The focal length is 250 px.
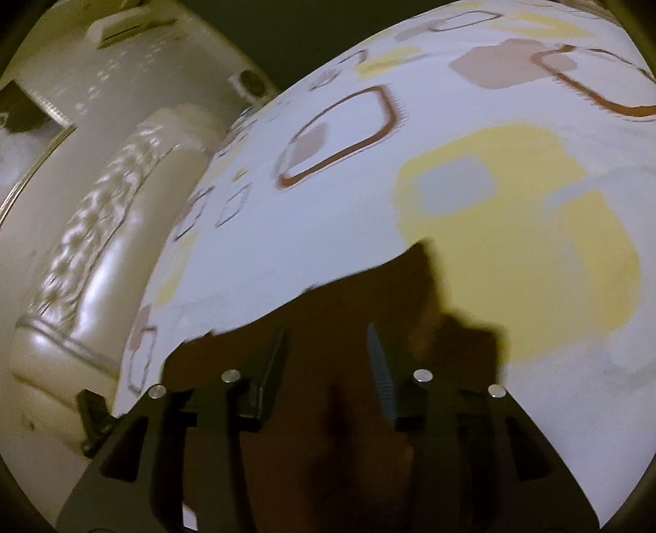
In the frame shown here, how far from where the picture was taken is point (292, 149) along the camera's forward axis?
478 millimetres

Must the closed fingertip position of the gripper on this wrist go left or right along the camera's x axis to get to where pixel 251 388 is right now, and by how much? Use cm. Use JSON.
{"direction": "left", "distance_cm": 2.4}

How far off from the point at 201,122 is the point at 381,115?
4.933 ft

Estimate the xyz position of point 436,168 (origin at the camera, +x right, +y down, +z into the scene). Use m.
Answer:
(0.104, -0.095, 0.214)

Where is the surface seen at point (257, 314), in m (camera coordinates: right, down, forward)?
(-0.082, 0.055, 0.285)

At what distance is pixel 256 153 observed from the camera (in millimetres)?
663

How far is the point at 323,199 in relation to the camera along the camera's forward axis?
0.309 meters

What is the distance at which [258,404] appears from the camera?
62 millimetres

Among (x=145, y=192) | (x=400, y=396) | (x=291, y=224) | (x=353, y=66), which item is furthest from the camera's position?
(x=145, y=192)

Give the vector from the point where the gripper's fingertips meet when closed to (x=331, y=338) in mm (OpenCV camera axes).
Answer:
(2, 21, 68)

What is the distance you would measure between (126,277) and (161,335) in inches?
21.79

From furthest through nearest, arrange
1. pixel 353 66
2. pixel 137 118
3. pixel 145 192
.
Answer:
1. pixel 137 118
2. pixel 145 192
3. pixel 353 66

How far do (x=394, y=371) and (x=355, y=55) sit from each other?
40.30 inches

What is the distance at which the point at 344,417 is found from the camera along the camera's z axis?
5.33 inches

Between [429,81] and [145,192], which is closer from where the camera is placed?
[429,81]

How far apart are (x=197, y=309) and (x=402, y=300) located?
37.9 centimetres

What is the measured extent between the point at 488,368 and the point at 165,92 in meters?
2.345

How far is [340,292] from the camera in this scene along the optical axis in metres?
0.220

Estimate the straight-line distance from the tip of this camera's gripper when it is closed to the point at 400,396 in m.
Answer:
0.067

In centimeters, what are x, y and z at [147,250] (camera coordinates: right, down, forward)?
(-79.4, -7.4, 91.0)

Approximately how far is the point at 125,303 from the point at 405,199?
1074mm

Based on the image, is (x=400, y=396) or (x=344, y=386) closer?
(x=400, y=396)

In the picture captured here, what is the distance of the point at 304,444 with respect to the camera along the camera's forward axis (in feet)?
0.447

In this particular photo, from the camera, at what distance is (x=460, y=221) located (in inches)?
6.85

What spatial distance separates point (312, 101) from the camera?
61.6 centimetres

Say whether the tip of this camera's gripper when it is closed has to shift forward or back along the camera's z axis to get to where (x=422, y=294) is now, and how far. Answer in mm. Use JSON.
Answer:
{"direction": "forward", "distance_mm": 39}

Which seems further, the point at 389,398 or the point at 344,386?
the point at 344,386
